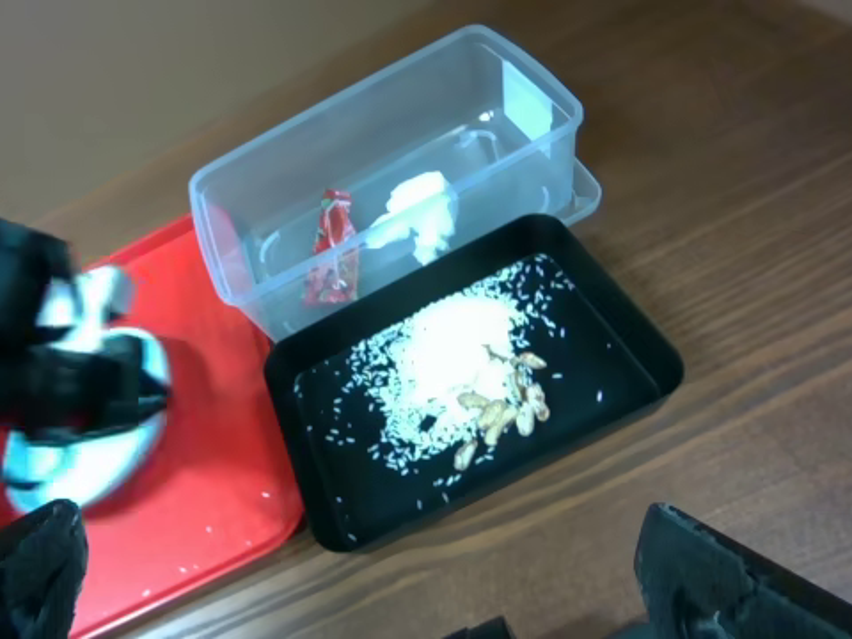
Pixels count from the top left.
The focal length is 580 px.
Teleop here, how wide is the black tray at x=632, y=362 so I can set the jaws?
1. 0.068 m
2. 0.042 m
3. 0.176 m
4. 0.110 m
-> 3
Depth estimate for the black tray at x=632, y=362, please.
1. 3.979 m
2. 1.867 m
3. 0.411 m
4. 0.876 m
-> 3
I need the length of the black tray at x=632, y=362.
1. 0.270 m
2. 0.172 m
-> 1
